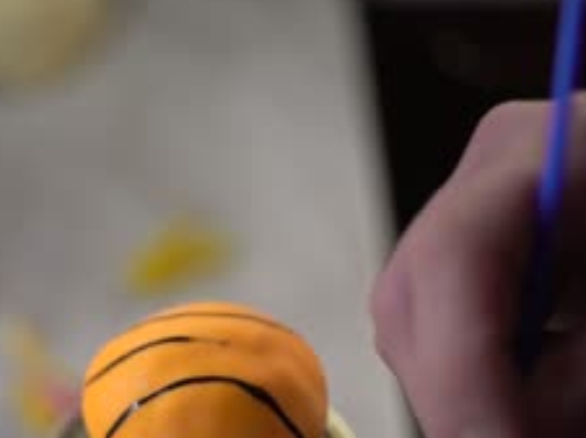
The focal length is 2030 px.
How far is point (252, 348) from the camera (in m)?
0.533
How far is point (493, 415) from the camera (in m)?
0.472
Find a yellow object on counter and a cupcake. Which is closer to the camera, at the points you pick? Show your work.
Yellow object on counter: at (177, 257), depth ≈ 87.1 cm
Cupcake: at (206, 415), depth ≈ 52.1 cm
Comparison: 52.1 < 87.1
Closer: cupcake
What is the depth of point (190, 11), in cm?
102.7
